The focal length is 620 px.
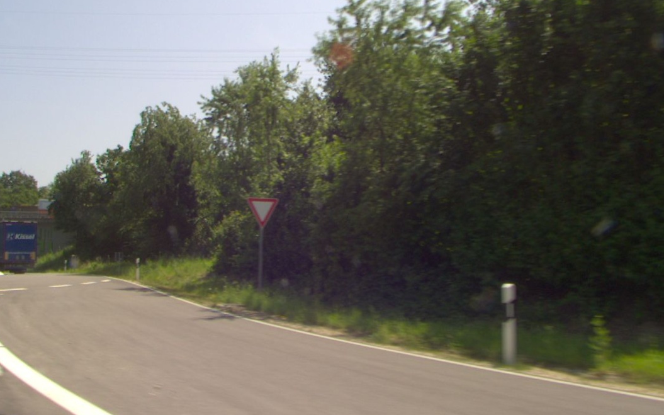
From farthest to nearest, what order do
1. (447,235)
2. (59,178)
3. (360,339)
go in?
(59,178), (447,235), (360,339)

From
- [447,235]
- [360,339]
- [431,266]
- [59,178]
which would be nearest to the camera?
[360,339]

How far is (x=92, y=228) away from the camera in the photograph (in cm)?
6302

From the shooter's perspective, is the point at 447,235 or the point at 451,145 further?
the point at 447,235

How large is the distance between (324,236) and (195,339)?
403 inches

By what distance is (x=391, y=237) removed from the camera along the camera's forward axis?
1644 centimetres

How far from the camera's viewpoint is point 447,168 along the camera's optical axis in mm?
15267

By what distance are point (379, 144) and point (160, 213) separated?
3192cm

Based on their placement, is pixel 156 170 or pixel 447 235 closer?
pixel 447 235

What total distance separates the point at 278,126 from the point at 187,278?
8.34 meters

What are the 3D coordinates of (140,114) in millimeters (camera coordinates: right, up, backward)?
(-13125, 6137, -41288)

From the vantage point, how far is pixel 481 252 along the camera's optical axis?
46.0ft

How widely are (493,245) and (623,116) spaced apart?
142 inches

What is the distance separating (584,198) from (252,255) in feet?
48.6

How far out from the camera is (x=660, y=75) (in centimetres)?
1167

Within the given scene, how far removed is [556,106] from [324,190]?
7888mm

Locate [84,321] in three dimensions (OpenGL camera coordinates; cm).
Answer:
(-463, -204, -1105)

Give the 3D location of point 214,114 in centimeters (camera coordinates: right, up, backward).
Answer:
(-479, 359, -2473)

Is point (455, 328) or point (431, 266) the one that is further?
point (431, 266)

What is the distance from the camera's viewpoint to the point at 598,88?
11.9 metres

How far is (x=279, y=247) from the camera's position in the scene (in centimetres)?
2199

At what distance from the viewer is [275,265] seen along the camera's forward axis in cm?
2222

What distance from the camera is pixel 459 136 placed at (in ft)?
49.3
